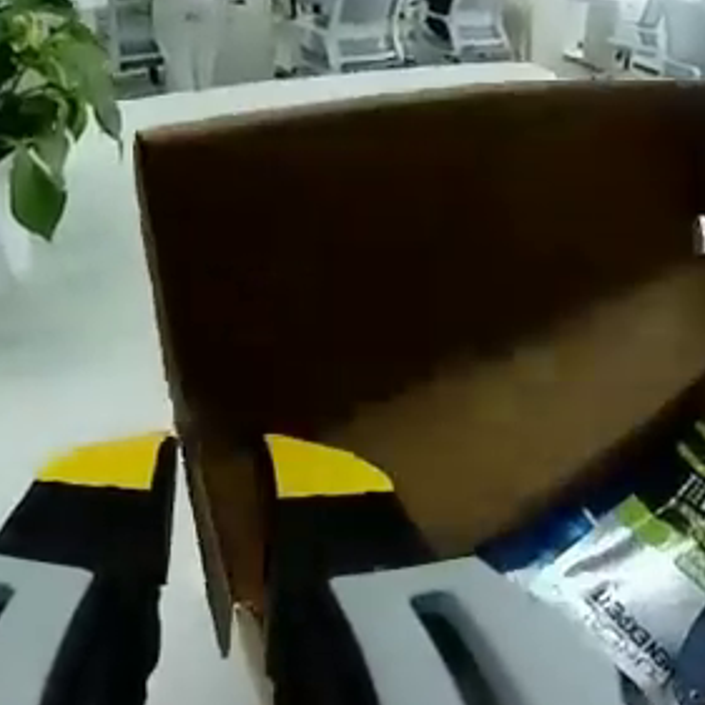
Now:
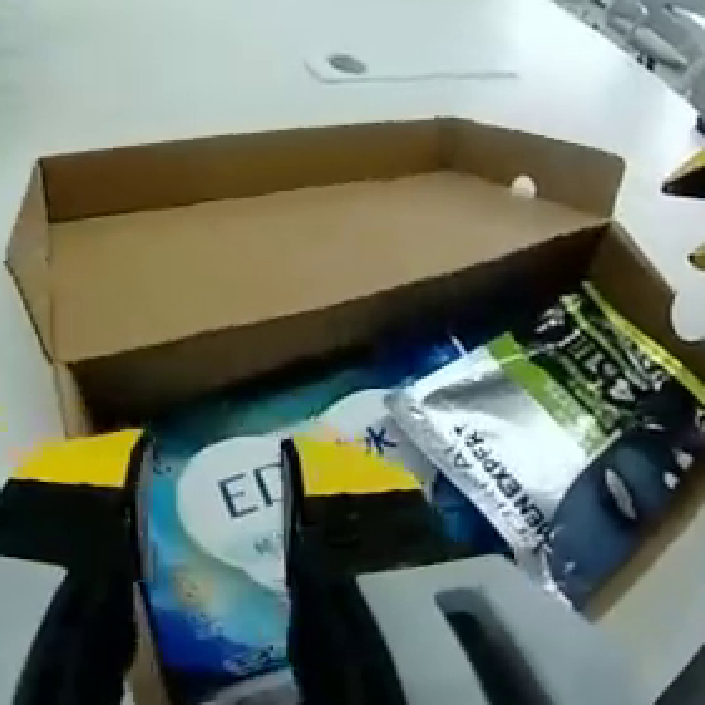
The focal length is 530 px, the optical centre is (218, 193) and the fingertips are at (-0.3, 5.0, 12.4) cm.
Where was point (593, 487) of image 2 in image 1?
out of view
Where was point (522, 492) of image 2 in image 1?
[651, 639]
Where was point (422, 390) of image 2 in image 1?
[562, 566]
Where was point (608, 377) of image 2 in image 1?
out of view
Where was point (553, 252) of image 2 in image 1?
[672, 408]
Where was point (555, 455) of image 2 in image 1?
[679, 599]
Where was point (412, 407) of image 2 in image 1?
[553, 584]
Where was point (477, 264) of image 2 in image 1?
[608, 437]
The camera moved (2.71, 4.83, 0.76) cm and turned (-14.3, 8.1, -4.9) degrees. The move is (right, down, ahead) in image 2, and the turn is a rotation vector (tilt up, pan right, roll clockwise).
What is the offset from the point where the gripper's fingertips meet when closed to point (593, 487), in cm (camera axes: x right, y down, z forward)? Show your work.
Match in image 1: out of view, so can't triangulate
Depth ≈ 14.6 cm
Right of the camera ≈ 14.9 cm
Down from the camera ≈ 11.7 cm
From the fingertips = (right, down, depth) − fingertips = (14.9, 11.7, 14.6) − (-0.3, 5.0, 12.4) = (15.2, 6.7, 2.2) cm
Is that point where the fingertips would close? no
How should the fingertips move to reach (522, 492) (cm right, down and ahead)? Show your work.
Match in image 1: (651, 639)
Lens distortion: too large to triangulate
Depth ≈ 15.2 cm
Right of the camera ≈ 11.4 cm
Down from the camera ≈ 11.3 cm
From the fingertips = (right, down, depth) − fingertips = (11.4, 11.3, 15.2) − (-0.3, 5.0, 12.4) = (11.7, 6.3, 2.8) cm
Is that point where the fingertips would close? no
